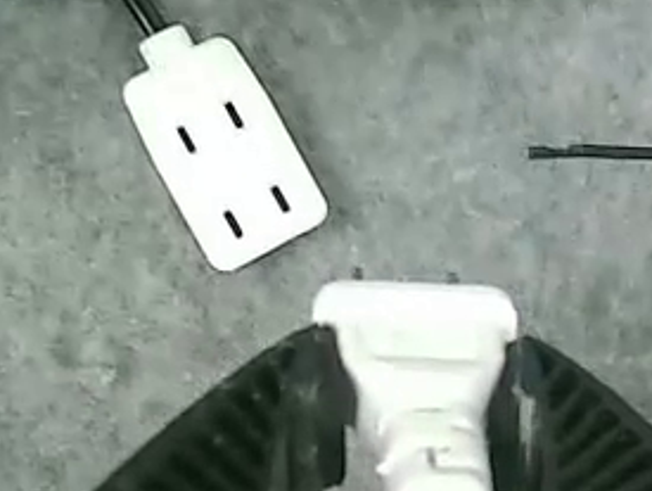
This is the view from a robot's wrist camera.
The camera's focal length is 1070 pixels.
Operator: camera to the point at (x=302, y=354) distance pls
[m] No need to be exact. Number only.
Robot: 0.13
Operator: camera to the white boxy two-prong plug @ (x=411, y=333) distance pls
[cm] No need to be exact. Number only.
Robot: 14
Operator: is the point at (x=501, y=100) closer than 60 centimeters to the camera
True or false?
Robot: True
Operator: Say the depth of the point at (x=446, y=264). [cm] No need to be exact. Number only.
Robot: 28
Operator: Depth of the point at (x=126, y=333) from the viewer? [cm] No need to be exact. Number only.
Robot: 28
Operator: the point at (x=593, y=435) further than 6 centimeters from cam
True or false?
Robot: True
